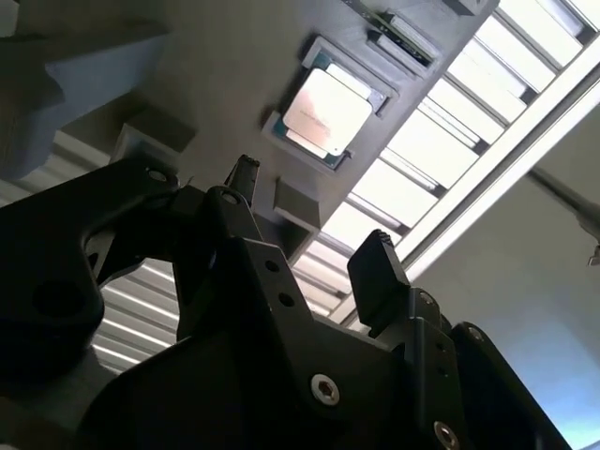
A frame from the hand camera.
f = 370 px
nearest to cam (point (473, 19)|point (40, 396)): point (40, 396)
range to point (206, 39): 8 inches
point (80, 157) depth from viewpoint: 10 inches
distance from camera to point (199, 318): 3 inches
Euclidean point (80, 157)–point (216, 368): 9 inches
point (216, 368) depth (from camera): 3 inches
